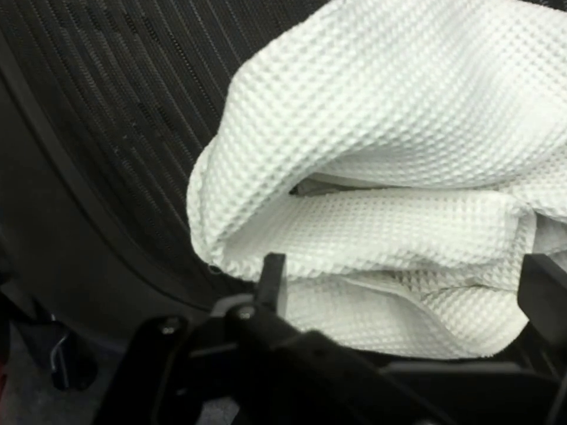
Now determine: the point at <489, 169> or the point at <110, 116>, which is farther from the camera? Of the two, the point at <489, 169> and the point at <110, 116>, the farther is the point at <110, 116>.
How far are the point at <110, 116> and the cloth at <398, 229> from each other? The actual distance between the point at <110, 116> and the cloth at <398, 229> is close to 20.1cm.
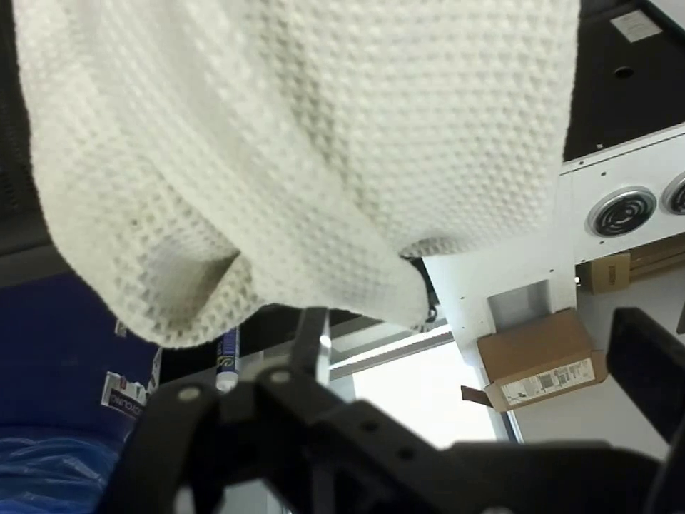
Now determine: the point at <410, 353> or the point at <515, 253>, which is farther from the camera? Of the two, the point at <410, 353> and the point at <515, 253>, the farther is the point at <410, 353>.
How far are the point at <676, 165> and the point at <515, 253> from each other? The actual distance between the point at <676, 165> and the point at <515, 253> is close to 32.6cm.
